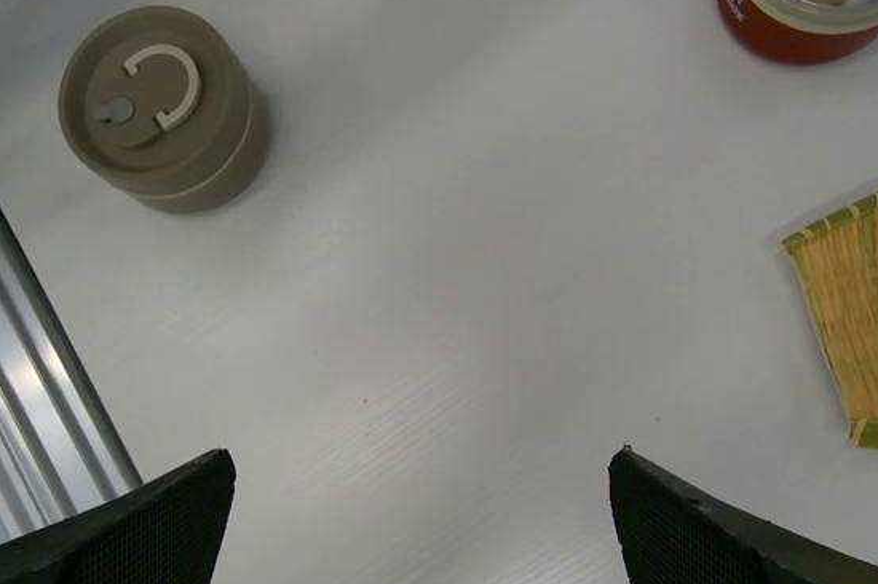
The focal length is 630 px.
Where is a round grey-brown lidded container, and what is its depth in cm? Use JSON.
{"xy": [158, 104], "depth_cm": 37.7}
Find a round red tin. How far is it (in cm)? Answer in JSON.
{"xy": [808, 24], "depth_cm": 35.7}
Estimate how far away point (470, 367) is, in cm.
40.1
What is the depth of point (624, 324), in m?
0.39
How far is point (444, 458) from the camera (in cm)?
39.6
